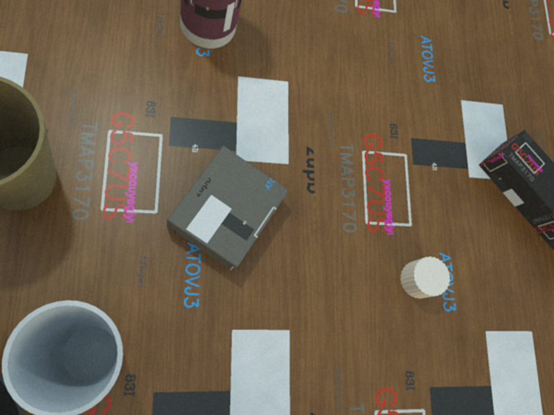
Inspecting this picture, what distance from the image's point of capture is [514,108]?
0.548 meters

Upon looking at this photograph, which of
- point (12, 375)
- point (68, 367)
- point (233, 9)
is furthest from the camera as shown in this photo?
point (233, 9)

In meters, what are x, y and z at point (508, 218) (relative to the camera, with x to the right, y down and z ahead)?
(0.239, 0.012, 0.510)

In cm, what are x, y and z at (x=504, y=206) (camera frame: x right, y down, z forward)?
(23.6, -0.1, 51.3)

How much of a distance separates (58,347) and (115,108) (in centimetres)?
21.4

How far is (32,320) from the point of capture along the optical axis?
302 millimetres

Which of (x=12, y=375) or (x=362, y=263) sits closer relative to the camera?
(x=12, y=375)

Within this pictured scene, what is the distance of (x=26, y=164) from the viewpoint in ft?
1.077

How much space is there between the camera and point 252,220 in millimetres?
424

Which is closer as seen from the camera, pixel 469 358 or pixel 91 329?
pixel 91 329

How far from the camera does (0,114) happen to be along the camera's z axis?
0.378 m

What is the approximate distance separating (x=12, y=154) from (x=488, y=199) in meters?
0.455

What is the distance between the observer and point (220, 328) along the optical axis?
0.423 meters

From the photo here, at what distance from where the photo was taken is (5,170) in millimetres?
416

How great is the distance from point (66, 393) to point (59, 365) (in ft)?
0.153

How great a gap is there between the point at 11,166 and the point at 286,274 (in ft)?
0.833

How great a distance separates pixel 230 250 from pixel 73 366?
153 millimetres

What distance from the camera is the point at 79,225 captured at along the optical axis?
0.421 metres

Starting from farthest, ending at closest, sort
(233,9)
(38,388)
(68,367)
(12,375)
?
(233,9) > (68,367) > (38,388) > (12,375)

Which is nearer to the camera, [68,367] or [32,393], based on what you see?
[32,393]

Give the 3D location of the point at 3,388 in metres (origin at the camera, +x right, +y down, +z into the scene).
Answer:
(-0.190, 0.126, 0.344)

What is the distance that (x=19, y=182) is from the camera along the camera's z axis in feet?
1.107

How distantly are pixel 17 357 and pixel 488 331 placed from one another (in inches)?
15.78
